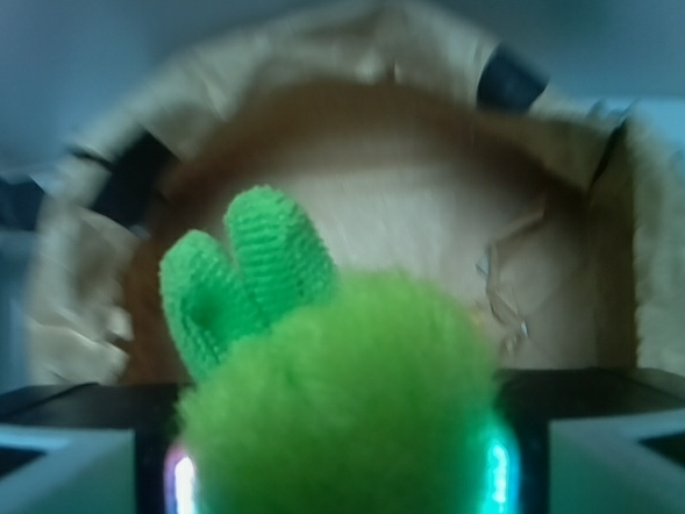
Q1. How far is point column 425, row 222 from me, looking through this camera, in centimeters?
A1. Estimated at 24.2cm.

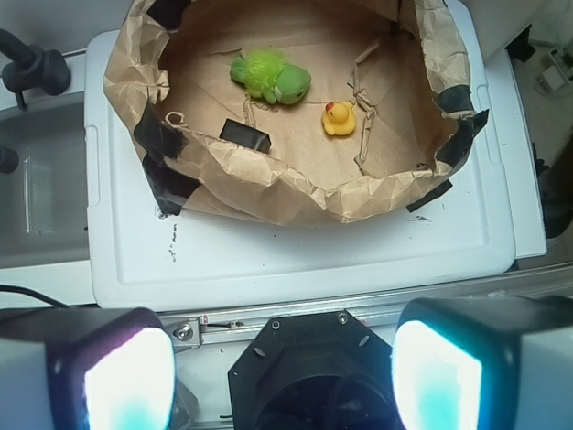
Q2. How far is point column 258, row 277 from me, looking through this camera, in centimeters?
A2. Estimated at 31.0cm.

